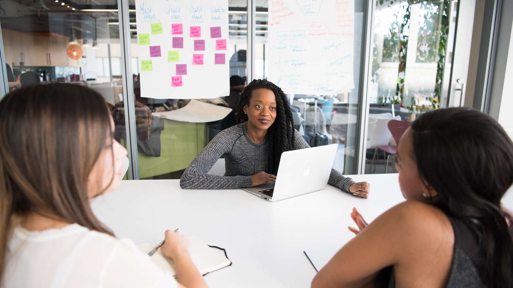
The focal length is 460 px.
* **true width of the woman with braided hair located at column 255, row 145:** 1.4 ft
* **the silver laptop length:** 1.0 ft
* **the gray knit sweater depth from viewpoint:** 6.6 ft
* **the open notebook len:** 0.8 ft
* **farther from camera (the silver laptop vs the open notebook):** the silver laptop
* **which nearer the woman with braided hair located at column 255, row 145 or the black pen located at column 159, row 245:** the black pen
